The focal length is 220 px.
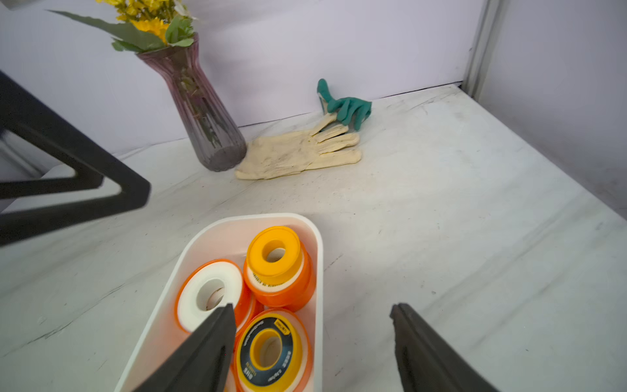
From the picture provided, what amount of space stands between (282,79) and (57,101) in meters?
0.537

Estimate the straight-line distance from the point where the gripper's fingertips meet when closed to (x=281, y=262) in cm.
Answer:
12.9

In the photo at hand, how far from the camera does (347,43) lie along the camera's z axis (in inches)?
18.46

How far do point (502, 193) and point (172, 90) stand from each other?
53.0 cm

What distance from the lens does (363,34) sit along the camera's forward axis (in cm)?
46.0

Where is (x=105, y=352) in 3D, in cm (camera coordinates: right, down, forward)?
(-23.9, 17.6, 25.7)

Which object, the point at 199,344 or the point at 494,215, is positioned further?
the point at 494,215

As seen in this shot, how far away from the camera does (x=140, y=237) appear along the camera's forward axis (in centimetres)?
37.8

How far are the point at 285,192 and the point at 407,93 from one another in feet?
1.297

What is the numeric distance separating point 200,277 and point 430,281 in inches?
10.17

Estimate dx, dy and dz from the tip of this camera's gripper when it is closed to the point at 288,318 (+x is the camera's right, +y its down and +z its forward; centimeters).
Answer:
(-2.1, 6.4, 11.8)

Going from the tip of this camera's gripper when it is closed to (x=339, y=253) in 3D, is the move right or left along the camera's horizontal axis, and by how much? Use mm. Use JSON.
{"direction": "right", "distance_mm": 39}

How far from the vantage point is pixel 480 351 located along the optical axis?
0.201 m

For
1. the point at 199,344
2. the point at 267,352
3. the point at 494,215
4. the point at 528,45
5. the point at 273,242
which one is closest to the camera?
the point at 199,344

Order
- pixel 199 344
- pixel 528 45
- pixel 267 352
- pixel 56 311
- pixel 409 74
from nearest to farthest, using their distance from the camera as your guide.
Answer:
pixel 199 344
pixel 267 352
pixel 56 311
pixel 528 45
pixel 409 74

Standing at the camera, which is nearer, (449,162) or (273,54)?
(449,162)

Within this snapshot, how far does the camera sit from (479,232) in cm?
27.7

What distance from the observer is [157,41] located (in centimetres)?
29.9

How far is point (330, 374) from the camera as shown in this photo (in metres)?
0.210

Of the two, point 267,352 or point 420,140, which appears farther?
point 420,140

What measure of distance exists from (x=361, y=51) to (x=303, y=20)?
5.32 inches

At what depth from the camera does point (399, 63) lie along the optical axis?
1.645ft

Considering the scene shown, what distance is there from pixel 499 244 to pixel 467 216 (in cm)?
4.5

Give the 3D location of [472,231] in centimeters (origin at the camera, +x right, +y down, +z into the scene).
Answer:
(20.7, 4.7, 28.0)

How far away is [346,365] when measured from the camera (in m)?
0.212

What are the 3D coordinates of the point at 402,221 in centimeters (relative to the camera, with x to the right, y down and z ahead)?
(12.9, 3.9, 30.6)

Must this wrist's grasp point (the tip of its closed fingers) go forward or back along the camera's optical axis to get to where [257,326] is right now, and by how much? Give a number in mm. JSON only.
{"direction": "forward", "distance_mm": 113}
